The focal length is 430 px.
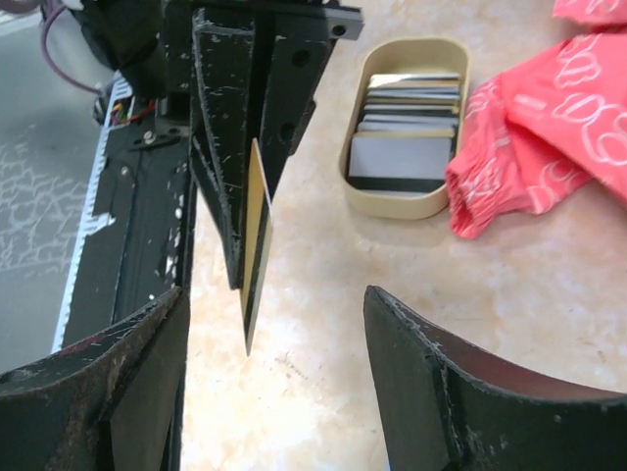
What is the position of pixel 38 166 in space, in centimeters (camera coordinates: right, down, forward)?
(-36.0, -9.1, 52.9)

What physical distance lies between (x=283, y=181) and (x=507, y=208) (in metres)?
0.210

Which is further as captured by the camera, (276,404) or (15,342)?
(15,342)

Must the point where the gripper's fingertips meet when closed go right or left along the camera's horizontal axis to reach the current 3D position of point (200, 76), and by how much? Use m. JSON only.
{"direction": "left", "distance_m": 0.030}

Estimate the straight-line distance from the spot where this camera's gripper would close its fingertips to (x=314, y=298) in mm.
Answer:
225

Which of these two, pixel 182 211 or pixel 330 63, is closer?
pixel 182 211

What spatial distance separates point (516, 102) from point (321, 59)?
27.3 cm

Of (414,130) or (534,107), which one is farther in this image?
(414,130)

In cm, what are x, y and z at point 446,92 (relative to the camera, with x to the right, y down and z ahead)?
(12.4, -13.3, 40.4)

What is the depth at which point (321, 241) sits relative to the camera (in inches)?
15.54

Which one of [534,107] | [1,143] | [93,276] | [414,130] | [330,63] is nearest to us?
[534,107]

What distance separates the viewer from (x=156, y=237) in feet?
1.435

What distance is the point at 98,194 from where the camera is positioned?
1.574 ft

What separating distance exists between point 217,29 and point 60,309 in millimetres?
381

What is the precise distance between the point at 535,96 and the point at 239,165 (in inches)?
11.33

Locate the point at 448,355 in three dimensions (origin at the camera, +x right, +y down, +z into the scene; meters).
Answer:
(0.028, 0.025, 0.089)

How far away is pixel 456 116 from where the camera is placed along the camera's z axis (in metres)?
0.389

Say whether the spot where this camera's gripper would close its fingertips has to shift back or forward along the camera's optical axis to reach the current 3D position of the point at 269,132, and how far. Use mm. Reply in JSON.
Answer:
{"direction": "forward", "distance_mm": 32}

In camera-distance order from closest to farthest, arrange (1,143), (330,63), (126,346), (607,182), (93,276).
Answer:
(126,346) < (607,182) < (93,276) < (330,63) < (1,143)

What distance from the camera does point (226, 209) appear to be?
192 mm

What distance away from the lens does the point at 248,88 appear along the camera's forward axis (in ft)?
0.545

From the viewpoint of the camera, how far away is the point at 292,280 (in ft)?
1.257

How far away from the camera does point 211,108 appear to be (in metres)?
0.168

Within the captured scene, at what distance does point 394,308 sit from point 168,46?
0.131 metres

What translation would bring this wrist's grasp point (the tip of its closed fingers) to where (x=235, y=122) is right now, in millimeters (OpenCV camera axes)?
(-19, -68, 25)

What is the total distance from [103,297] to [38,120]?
1.097ft

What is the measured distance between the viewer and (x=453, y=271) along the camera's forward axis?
35.5 cm
